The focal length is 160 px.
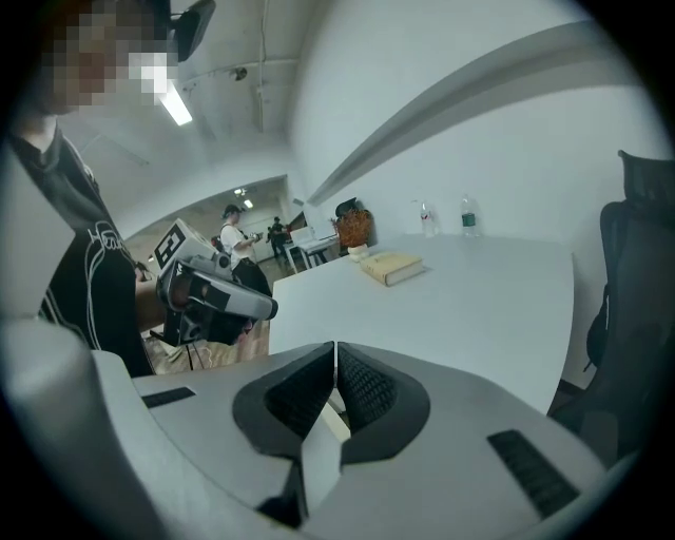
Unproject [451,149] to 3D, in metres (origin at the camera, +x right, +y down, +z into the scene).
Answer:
(0.574, -0.586, 0.585)

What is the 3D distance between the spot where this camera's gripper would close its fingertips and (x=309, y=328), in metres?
0.301

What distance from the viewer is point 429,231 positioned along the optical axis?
874mm

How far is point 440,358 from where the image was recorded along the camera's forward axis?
0.202m

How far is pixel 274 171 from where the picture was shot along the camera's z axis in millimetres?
2543

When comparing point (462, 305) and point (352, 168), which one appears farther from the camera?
point (352, 168)

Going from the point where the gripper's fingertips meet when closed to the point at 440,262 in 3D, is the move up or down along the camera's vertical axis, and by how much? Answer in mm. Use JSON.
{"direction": "up", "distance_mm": 68}

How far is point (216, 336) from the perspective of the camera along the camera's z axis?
166 mm

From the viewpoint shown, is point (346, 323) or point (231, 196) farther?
point (231, 196)

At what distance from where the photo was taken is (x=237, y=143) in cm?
217.3

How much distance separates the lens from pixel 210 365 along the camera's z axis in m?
1.213

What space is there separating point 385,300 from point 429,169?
0.835m

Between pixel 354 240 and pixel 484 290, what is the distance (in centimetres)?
56.0

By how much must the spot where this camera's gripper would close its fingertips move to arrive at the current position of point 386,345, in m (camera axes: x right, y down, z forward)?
(0.097, 0.092, 0.160)

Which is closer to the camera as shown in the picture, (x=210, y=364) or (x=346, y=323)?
(x=346, y=323)

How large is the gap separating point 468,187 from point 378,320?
2.604 ft

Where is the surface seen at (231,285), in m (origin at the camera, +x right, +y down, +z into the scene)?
(-0.114, 0.021, 0.153)

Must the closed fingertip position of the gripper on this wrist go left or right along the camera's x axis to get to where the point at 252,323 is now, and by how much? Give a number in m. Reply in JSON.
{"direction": "left", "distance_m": 0.102}

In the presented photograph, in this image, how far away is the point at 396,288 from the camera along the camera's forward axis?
450mm

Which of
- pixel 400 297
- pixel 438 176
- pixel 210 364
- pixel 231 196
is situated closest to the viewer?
pixel 400 297

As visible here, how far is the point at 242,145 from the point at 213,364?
3378 mm

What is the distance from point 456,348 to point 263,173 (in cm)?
327.6

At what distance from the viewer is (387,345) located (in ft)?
0.868

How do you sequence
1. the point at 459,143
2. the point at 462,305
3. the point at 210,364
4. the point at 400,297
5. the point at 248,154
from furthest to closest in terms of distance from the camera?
the point at 248,154, the point at 210,364, the point at 459,143, the point at 400,297, the point at 462,305

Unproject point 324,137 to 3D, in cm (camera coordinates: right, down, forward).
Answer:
(-13.1, -131.8, 136.7)

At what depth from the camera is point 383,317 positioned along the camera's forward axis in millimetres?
344

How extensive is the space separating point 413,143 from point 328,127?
92.0 centimetres
